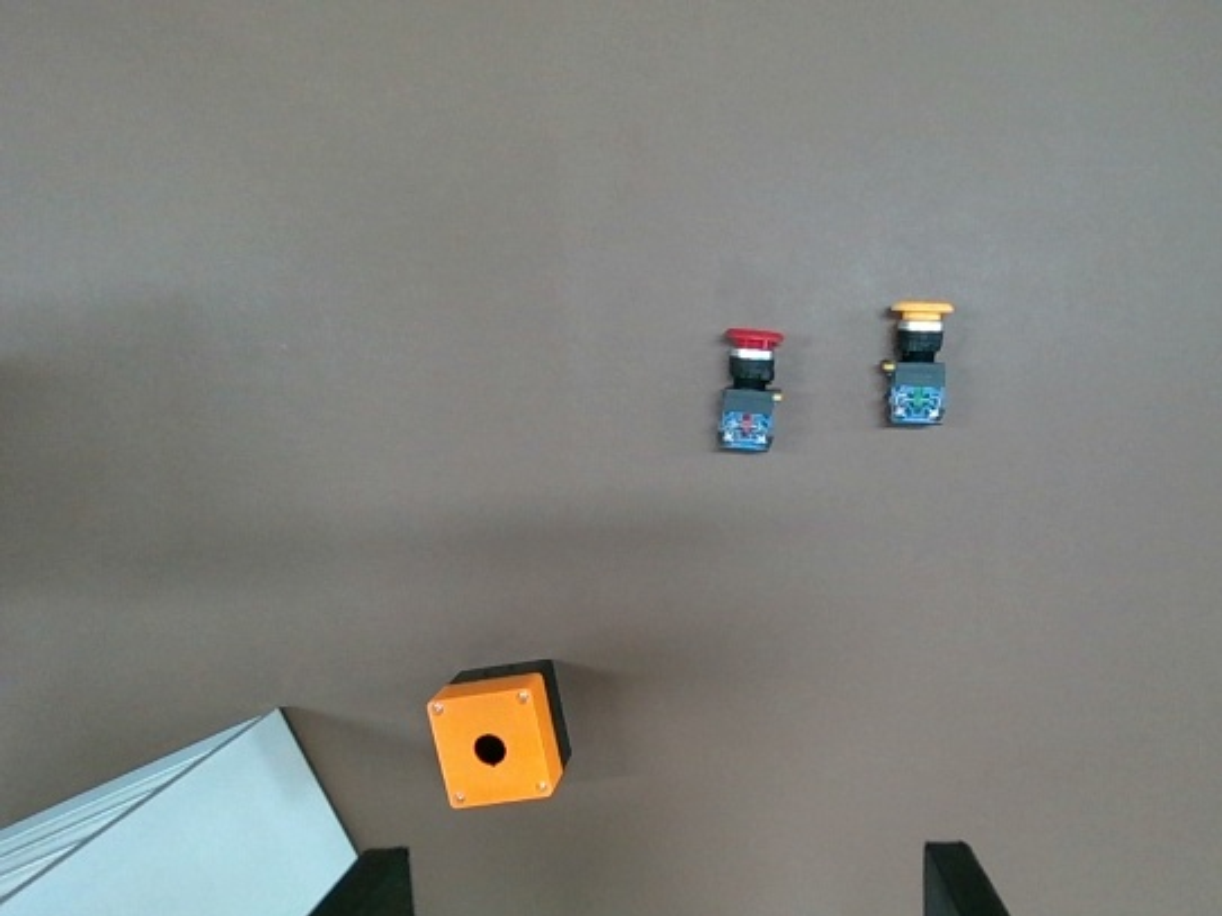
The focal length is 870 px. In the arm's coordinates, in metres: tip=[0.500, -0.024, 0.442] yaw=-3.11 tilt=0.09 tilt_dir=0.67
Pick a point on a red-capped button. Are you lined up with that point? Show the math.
Red-capped button: pixel (743, 336)
Going straight down, the gripper lands at: (749, 520)
Error right in the picture ≈ -0.001 m
Error up in the picture ≈ 0.122 m
Picture right, in the arm's axes = (cos(yaw), sin(yaw)) = (cos(-3.11), sin(-3.11)) = (-1.000, -0.032)
Picture up, in the arm's axes = (-sin(yaw), cos(yaw)) = (0.032, -1.000)
Move = error right · picture right + error up · picture up = -0.001 · (-1.000, -0.032) + 0.122 · (0.032, -1.000) = (0.005, -0.122) m
Goal = tip + move = (0.500, -0.024) + (0.005, -0.122) = (0.505, -0.146) m
Distance to move = √(0.005² + (-0.122)²) = 0.122 m
Lined up (within 0.02 m)? 0.122 ≥ 0.02, so no
